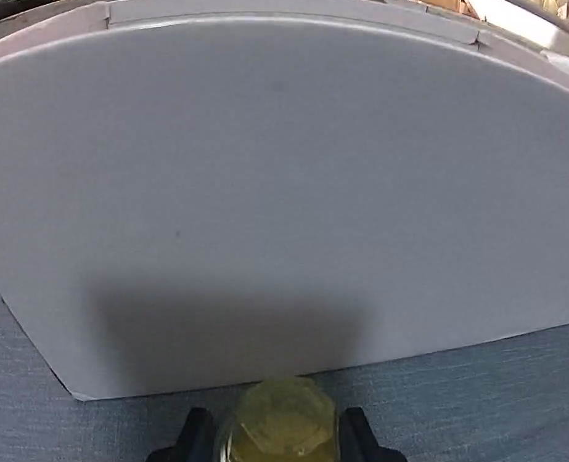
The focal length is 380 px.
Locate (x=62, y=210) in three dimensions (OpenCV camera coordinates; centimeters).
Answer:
(-4.6, -0.6, 7.0)

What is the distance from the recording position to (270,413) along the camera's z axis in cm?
9.5

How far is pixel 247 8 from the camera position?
222mm

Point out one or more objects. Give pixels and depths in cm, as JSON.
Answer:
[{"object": "yellow jelly cup", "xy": [281, 457], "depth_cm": 9.4}, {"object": "tall white box", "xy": [285, 201], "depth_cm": 8.2}]

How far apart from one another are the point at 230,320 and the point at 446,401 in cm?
9.4

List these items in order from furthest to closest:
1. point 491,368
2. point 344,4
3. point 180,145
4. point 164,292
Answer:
1. point 344,4
2. point 491,368
3. point 164,292
4. point 180,145

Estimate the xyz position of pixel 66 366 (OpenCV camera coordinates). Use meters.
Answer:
(-0.070, 0.040, 0.102)

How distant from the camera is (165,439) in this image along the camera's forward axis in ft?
0.36

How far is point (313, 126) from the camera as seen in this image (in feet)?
0.23

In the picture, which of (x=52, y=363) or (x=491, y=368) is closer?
(x=52, y=363)

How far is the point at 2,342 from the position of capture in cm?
13.2

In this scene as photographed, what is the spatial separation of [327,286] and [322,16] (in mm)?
213

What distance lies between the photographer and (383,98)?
0.07 meters

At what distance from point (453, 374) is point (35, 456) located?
0.17 m

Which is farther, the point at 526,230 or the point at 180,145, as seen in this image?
the point at 526,230

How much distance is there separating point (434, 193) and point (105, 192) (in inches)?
2.90

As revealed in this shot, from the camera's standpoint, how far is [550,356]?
6.00 inches

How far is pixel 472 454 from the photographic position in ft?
0.37
